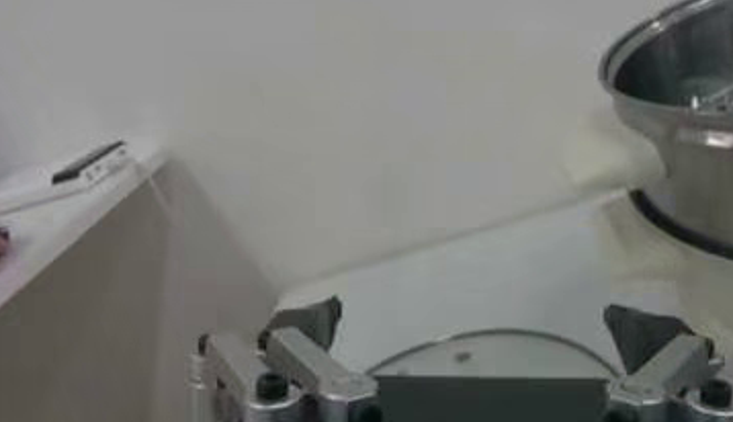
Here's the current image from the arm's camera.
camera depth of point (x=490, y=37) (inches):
25.9
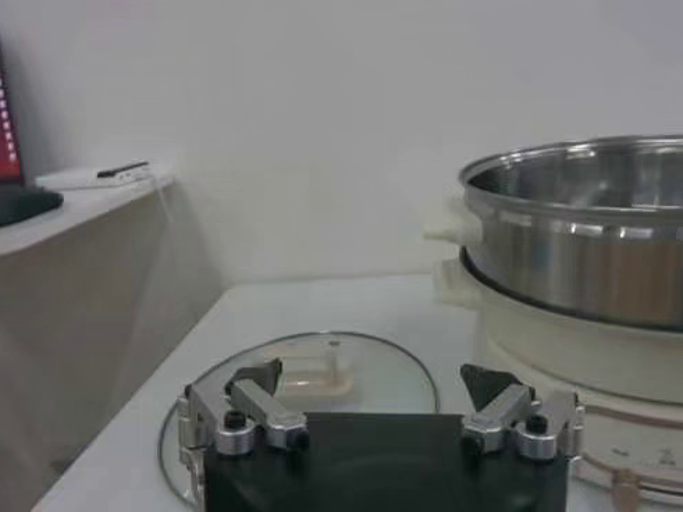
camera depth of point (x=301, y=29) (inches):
26.0
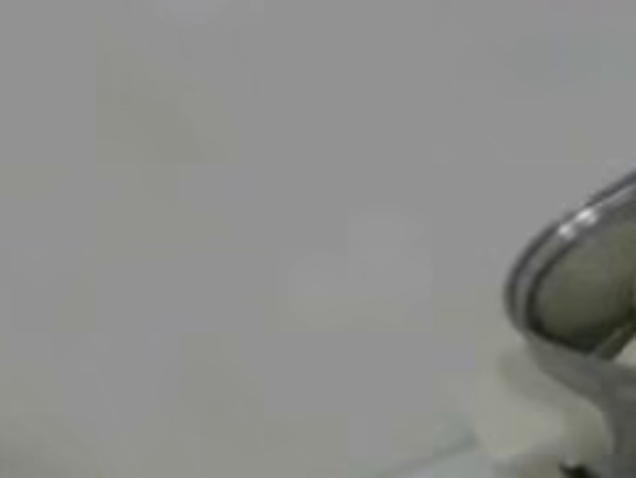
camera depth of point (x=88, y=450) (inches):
27.9
